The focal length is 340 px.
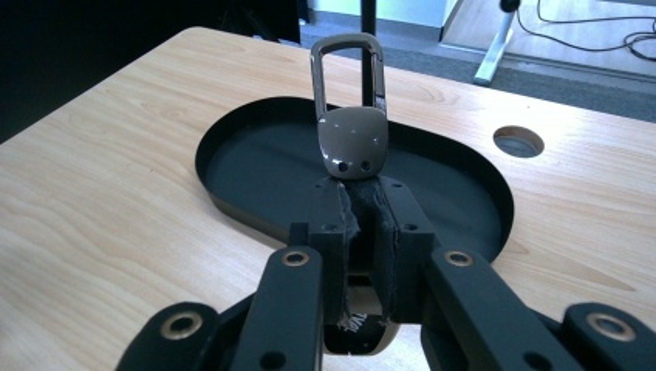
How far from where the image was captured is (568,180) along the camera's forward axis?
1.041 feet

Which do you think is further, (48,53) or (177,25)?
(177,25)

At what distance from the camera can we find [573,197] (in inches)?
11.98

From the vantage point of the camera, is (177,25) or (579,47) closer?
(177,25)

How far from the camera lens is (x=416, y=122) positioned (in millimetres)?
384

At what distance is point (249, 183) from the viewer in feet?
1.11

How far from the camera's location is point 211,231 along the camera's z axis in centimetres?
30.6

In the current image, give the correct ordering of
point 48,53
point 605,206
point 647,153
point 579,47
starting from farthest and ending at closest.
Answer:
1. point 579,47
2. point 48,53
3. point 647,153
4. point 605,206

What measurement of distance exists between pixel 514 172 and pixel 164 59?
50.5cm

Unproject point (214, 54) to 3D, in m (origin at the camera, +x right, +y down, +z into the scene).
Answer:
(-0.174, -0.200, 0.515)

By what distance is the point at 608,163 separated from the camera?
327 millimetres

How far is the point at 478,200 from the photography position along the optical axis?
0.30m

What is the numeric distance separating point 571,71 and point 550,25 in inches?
16.43

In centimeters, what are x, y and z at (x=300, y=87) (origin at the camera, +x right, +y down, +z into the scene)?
(-3.5, -12.9, 44.4)

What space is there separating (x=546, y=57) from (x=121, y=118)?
5.886 ft

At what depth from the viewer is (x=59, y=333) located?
25.6 centimetres

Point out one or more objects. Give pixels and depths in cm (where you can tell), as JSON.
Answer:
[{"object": "grey-brown metal carabiner clip", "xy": [350, 99]}, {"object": "tray", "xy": [232, 155], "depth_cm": 36.6}]

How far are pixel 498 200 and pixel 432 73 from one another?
1412 millimetres
